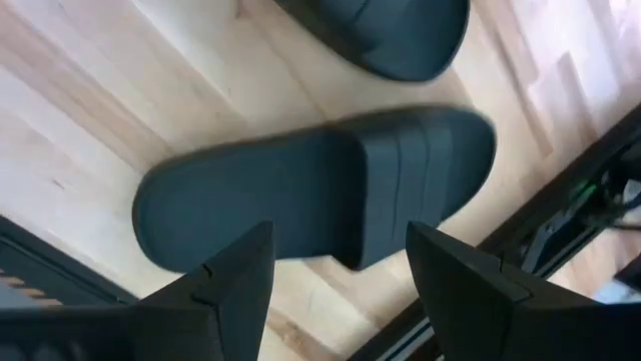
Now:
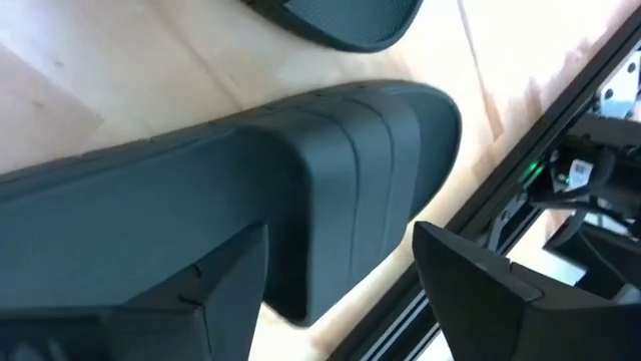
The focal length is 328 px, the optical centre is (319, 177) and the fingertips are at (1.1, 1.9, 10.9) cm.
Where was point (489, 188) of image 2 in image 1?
[536, 202]
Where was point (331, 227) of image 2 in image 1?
[378, 208]
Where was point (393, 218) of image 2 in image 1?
[426, 215]
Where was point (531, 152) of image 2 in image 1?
[581, 171]
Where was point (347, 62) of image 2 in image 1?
[405, 91]
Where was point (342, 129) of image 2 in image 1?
[392, 133]
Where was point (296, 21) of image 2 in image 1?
[369, 64]
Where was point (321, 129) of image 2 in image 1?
[378, 133]
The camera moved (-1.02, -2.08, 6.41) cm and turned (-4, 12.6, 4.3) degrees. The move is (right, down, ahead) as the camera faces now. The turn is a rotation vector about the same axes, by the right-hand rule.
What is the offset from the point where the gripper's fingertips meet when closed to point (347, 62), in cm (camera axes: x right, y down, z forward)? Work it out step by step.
In image 1: (405, 91)
Lens distortion: small
Without the rotation = (405, 91) rotated by (4, -12.6, -4.3) degrees = (325, 65)
Parallax in x = 325 - 347 = -22 px
Pixels from centre = 325 - 319 = 6 px
Depth = (focal length × move right - pixels from centre × move ahead) / parallax = (328 × (-1.02) - 6 × 6.41) / (-22) = (-334.56 - 38.46) / (-22) = -373.02 / (-22) = 17.0 cm
Right of the camera = (x - centre x) × depth / focal length = (347 - 319) × 17.0 / 328 = 1.5 cm
Down from the camera = (y - centre y) × depth / focal length = (62 - 177) × 17.0 / 328 = -6.0 cm
From the fingertips = (right, down, depth) - fingertips = (1.5, -6.0, 17.0) - (1.1, 1.9, 10.9) = (0.4, -7.9, 6.1) cm
If I closed now, would that point be between the fingertips? no
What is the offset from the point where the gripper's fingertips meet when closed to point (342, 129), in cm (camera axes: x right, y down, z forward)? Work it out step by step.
In image 1: (392, 133)
Lens distortion: small
Without the rotation = (392, 133) rotated by (4, -12.6, -4.3) degrees = (315, 108)
Parallax in x = 315 - 342 = -27 px
Pixels from centre = 315 - 319 = -4 px
Depth = (focal length × move right - pixels from centre × move ahead) / parallax = (328 × (-1.02) - (-4) × 6.41) / (-27) = (-334.56 - (-25.64)) / (-27) = -308.92 / (-27) = 11.4 cm
Right of the camera = (x - centre x) × depth / focal length = (342 - 319) × 11.4 / 328 = 0.8 cm
Down from the camera = (y - centre y) × depth / focal length = (129 - 177) × 11.4 / 328 = -1.7 cm
From the fingertips = (right, down, depth) - fingertips = (0.8, -1.7, 11.4) - (1.1, 1.9, 10.9) = (-0.3, -3.6, 0.5) cm
If I closed now, would that point be between the fingertips? no
